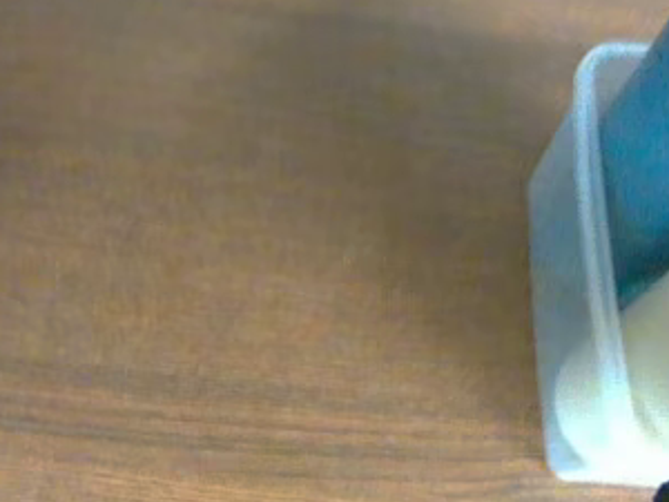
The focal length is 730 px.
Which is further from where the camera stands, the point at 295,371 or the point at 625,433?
the point at 295,371

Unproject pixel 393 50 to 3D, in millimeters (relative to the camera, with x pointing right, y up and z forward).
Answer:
(35, 118, 433)

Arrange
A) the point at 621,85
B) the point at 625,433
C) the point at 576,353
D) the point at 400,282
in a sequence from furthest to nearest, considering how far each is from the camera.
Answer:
1. the point at 400,282
2. the point at 621,85
3. the point at 576,353
4. the point at 625,433

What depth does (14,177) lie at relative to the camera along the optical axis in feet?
1.22

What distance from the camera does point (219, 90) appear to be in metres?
0.41

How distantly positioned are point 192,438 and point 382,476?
0.291 ft

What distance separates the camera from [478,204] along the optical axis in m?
0.40

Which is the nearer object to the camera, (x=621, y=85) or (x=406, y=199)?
(x=621, y=85)

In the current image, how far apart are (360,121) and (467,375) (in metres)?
0.15

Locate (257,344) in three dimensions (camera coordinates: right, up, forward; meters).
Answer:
(-0.038, -0.046, 0.350)

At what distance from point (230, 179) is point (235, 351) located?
94 millimetres

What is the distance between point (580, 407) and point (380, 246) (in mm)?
130

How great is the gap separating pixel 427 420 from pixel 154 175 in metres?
0.19

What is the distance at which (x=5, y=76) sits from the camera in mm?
397

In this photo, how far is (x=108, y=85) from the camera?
1.318 feet

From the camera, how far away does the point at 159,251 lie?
1.196ft

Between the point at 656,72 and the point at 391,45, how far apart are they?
195 mm

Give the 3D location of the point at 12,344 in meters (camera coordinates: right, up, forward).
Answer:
(-0.153, -0.044, 0.336)

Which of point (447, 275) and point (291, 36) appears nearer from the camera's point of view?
point (447, 275)

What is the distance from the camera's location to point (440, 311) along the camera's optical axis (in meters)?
0.37

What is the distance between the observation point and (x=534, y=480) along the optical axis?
338 millimetres

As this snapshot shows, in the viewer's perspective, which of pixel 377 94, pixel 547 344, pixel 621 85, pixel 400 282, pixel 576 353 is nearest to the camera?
pixel 576 353

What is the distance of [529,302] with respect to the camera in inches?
14.77
